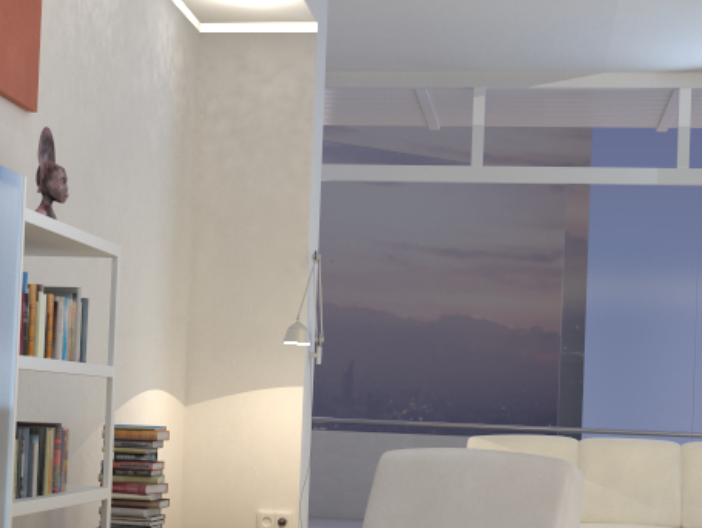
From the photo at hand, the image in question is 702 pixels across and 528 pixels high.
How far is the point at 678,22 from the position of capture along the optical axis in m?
9.16

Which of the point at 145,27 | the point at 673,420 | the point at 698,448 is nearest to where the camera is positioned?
the point at 145,27

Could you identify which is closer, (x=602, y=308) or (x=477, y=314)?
(x=602, y=308)

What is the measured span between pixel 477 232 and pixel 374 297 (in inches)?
67.6

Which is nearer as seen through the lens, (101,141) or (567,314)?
(101,141)

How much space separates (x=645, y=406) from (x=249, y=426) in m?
3.60

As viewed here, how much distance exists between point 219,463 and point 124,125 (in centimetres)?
222

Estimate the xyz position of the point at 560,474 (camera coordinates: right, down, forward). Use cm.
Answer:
(61, 61, 394)

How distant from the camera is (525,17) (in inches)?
361

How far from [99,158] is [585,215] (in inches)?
196

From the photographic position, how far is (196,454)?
316 inches

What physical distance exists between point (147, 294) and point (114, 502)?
1.65 m

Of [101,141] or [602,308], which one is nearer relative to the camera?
[101,141]

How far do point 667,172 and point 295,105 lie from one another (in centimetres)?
351

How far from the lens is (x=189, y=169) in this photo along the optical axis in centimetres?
809

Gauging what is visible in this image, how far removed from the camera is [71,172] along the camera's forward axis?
608 centimetres

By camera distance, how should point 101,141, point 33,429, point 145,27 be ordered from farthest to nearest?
point 145,27 → point 101,141 → point 33,429

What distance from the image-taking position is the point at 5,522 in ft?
11.7

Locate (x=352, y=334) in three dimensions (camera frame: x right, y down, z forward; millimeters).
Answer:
(17, 811, 15729)

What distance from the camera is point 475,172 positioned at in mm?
10590

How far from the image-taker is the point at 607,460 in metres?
7.77

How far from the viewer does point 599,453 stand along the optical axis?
7.81m

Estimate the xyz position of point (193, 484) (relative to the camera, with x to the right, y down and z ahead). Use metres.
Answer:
(-0.93, 1.30, 8.01)
